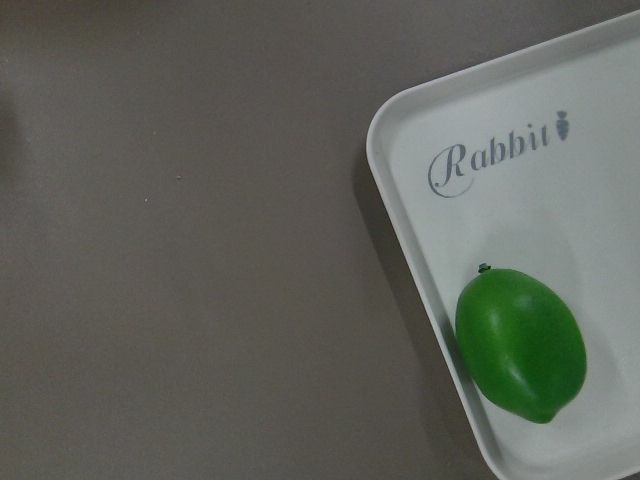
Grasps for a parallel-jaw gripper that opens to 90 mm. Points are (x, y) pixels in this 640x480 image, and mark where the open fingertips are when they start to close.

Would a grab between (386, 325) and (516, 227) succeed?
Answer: No

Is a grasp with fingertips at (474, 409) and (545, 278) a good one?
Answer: Yes

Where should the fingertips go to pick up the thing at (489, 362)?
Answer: [[492, 430], [516, 252]]

